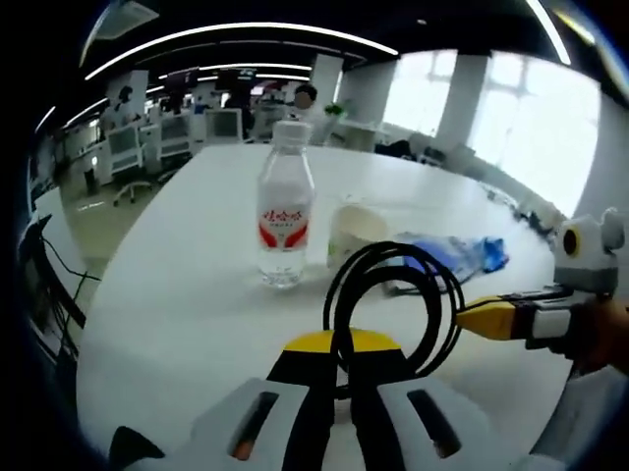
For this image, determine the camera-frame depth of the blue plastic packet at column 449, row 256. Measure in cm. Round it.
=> 34
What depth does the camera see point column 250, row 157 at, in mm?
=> 635
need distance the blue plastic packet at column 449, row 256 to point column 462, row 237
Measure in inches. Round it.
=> 6
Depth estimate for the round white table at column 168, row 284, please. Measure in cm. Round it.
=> 20
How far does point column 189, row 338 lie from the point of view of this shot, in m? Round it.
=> 0.16
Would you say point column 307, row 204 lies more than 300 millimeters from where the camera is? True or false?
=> False
